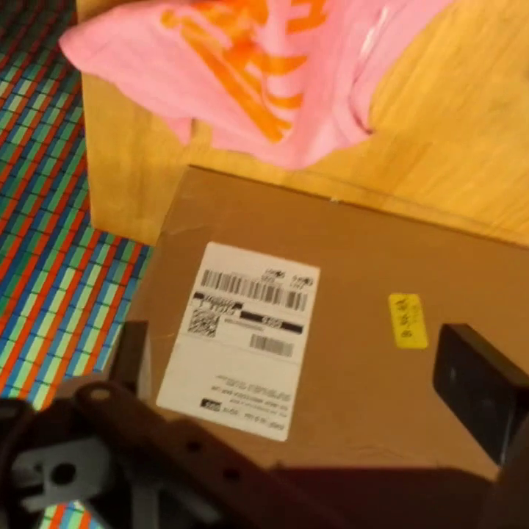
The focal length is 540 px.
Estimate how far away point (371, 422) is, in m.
0.398
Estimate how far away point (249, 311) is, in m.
0.439
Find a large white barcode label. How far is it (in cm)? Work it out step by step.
Location: (242, 341)
Edge pixels: (181, 323), (303, 355)
Span in the image = √((303 - 181)² + (355 - 323)²) = 126 px
Physical span ≈ 9.9 cm
Distance = focal length · physical span / span in the image = 540 · 9.9 / 126 = 42.4 cm
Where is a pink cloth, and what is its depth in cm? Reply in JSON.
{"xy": [265, 73], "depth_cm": 34.1}
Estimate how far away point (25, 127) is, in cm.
110.4
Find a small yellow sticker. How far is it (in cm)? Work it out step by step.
Location: (408, 321)
Edge pixels: (402, 293), (412, 348)
Span in the image = √((412 - 402)² + (348 - 293)²) = 56 px
Physical span ≈ 4.9 cm
Distance = focal length · physical span / span in the image = 540 · 4.9 / 56 = 47.2 cm
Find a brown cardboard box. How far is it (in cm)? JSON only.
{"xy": [360, 294], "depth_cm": 45.4}
